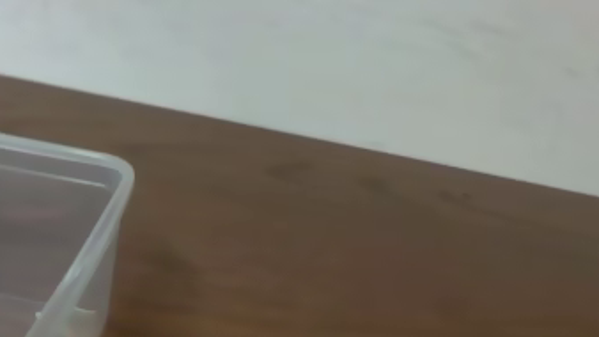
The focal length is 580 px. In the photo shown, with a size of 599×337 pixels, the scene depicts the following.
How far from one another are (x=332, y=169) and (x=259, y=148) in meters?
0.07

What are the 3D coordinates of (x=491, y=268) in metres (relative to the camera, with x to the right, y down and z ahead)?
(0.160, 0.083, 0.462)

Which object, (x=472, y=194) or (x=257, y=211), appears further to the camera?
(x=472, y=194)

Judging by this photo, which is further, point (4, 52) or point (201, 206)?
point (4, 52)

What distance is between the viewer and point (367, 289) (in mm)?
407

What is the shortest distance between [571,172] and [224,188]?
39.4 cm

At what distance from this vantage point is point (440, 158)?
627 mm

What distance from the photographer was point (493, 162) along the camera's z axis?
62.6cm

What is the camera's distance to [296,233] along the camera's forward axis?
45.4cm

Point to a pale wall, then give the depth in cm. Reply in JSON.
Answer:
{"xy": [397, 20], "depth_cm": 56.2}

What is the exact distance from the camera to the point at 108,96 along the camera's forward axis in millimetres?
610

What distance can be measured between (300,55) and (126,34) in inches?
6.64

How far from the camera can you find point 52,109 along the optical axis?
1.846 ft

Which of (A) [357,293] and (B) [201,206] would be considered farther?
(B) [201,206]

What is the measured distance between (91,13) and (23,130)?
0.14 metres

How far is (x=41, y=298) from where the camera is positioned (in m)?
0.34

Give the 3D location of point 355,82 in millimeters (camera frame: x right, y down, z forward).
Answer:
(58, -87, 593)

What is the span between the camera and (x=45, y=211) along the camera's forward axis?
308 mm
